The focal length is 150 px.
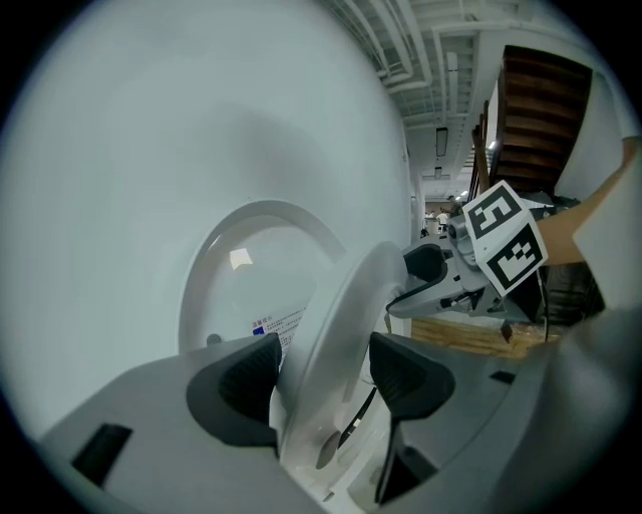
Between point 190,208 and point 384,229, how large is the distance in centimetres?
96.3

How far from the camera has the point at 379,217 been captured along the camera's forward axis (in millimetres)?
839

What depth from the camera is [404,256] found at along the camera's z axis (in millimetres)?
222

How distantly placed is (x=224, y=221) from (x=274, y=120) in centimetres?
28.6

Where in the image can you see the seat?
(347,311)

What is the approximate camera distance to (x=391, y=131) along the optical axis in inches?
45.09

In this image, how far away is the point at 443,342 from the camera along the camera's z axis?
2.667ft

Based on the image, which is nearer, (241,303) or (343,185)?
(241,303)

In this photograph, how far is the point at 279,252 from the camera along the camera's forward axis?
0.893ft

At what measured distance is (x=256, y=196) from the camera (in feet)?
0.850

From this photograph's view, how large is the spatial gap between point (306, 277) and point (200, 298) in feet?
0.638

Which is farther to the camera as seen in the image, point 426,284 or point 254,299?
point 254,299

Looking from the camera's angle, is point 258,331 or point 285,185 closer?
point 258,331

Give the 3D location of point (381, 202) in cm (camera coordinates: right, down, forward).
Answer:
(35.1, -34.2, 86.3)

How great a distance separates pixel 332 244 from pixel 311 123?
37.1 cm

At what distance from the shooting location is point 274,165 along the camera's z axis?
287mm

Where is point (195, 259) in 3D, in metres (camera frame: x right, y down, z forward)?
(-0.144, 0.001, 0.139)

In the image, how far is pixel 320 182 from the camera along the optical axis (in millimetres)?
409
